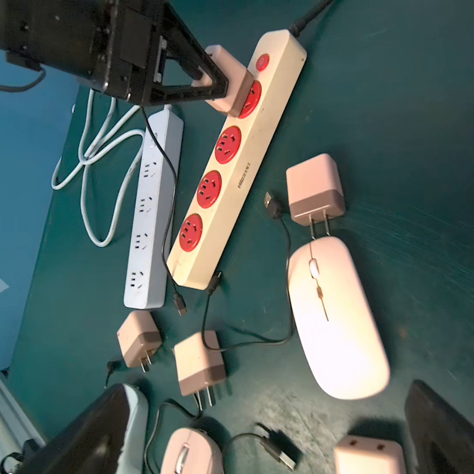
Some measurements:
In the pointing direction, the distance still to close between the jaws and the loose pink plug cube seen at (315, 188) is 16 centimetres.
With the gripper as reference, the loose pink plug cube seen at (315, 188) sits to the right.
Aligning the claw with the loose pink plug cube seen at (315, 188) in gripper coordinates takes 4 centimetres to the right and 2 centimetres up.
